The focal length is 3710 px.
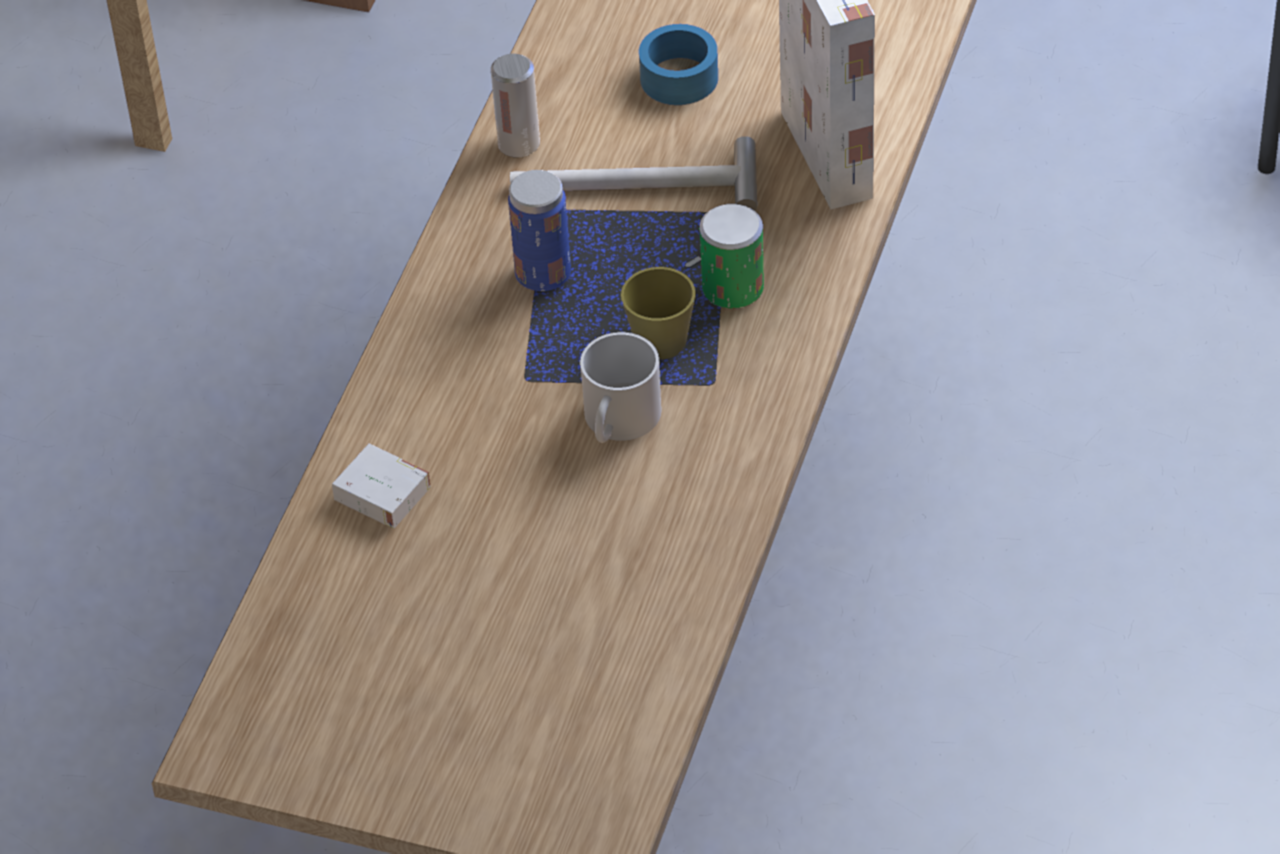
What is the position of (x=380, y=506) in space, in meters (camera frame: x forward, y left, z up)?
(4.210, 0.294, -0.090)

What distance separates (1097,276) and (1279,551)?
0.590 metres

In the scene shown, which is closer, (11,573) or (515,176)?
(515,176)

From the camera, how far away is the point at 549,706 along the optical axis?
4045 mm

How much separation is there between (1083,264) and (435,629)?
1.827 m

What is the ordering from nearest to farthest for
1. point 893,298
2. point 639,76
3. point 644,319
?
point 644,319, point 639,76, point 893,298

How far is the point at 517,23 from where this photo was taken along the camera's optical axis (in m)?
6.059

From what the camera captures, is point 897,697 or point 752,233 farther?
point 897,697

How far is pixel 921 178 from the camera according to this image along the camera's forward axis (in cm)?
578.0

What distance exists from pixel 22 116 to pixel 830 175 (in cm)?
191.9

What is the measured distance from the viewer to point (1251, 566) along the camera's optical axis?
5.234m

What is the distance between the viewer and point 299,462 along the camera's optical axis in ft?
17.845

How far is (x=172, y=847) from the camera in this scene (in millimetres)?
4987

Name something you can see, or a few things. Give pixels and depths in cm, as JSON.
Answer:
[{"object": "mug", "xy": [621, 386], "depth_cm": 435.0}, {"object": "jar", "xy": [539, 230], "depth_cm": 438.0}]

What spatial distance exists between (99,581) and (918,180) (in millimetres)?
1430

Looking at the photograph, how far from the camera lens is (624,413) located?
13.990ft

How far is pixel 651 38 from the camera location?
184.51 inches

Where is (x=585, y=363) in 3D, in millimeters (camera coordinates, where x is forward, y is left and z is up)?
(4284, 63, 73)
